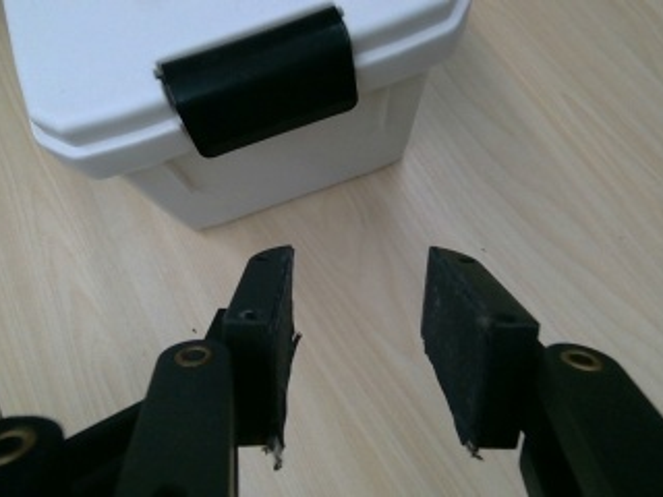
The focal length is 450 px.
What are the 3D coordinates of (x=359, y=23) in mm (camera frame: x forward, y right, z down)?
(164, 10, -82)

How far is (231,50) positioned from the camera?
15.8 centimetres

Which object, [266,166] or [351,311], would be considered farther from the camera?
[351,311]

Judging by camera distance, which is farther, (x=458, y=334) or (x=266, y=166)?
(x=266, y=166)

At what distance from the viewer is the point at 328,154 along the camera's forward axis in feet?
0.819

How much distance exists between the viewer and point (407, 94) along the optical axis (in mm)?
222

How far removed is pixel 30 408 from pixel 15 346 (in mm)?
41

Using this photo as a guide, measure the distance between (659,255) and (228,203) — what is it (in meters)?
0.266

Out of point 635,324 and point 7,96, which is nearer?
point 635,324

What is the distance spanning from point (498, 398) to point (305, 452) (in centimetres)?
21.3

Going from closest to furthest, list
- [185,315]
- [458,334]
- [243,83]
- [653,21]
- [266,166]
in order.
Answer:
1. [458,334]
2. [243,83]
3. [266,166]
4. [185,315]
5. [653,21]

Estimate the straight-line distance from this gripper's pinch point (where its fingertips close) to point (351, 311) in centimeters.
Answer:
17.2

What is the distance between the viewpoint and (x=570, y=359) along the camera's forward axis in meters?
0.069

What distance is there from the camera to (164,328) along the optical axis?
283mm

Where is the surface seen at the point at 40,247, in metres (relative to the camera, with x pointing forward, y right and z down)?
(0.301, -0.200, -0.001)

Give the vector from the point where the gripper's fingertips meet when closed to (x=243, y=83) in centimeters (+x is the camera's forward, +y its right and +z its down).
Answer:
(4.5, -3.6, -6.5)

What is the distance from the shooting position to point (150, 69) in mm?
158

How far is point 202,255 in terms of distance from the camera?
0.295 m

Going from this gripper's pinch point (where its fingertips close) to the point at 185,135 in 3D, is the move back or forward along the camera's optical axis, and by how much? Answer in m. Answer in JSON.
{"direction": "forward", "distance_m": 0.055}

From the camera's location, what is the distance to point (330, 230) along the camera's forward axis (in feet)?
0.970

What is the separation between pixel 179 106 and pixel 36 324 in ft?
0.709

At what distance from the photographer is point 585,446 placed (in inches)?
2.09

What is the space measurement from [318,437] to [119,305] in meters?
0.152

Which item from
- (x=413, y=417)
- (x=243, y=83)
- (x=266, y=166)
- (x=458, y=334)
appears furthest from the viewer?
(x=413, y=417)

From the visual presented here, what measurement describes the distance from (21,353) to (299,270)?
187mm

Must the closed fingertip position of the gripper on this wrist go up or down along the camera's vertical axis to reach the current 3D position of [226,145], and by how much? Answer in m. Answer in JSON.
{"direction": "up", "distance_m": 0.046}

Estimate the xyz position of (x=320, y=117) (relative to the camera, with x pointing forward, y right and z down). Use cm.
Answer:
(17.8, -0.5, -5.2)
